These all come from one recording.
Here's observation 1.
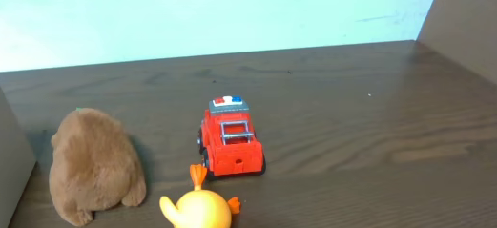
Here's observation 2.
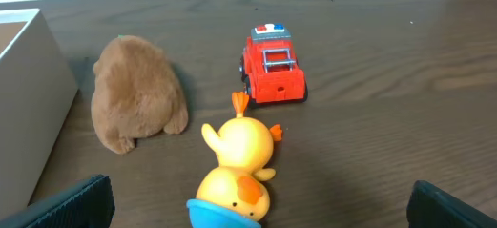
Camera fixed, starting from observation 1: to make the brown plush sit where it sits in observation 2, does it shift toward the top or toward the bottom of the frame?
toward the top
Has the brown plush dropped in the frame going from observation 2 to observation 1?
yes
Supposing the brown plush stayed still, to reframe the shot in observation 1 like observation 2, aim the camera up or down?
down
